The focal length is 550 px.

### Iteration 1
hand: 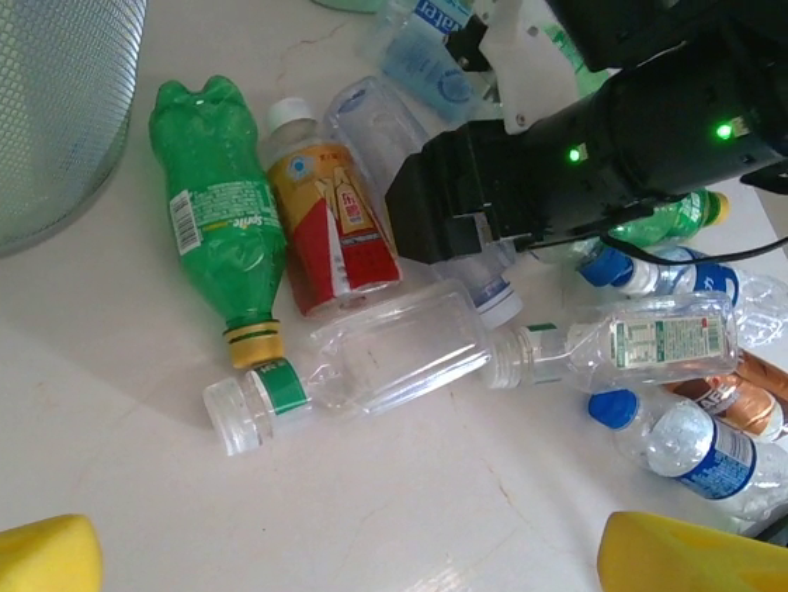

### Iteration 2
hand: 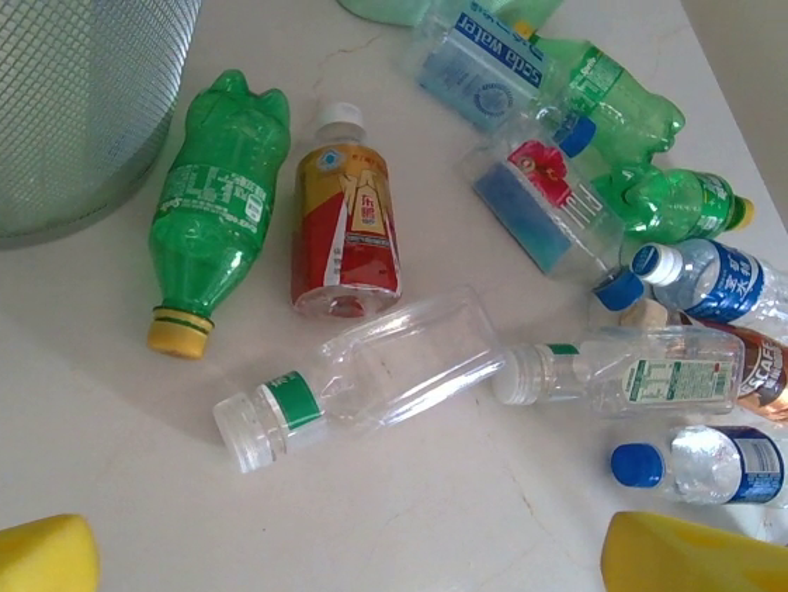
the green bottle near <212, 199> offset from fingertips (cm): 6.7 left, 1.4 up, 21.2 forward
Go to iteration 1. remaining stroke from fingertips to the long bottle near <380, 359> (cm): 20.5
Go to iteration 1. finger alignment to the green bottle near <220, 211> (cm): 6.5 left, 0.6 up
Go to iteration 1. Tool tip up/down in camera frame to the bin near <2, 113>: up
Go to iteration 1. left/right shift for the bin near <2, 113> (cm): 12.1 left
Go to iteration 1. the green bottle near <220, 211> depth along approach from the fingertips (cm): 21.7
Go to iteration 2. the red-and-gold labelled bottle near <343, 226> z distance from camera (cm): 30.7
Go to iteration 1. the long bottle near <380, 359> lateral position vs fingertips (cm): 2.0 right
